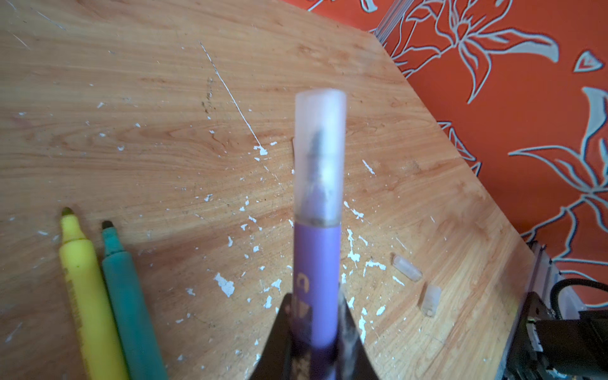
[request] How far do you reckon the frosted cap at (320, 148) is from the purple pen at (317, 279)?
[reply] 37mm.
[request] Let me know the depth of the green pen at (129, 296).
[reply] 138mm.
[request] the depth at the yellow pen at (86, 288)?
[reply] 130mm.
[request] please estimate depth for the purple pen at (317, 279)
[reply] 64mm.
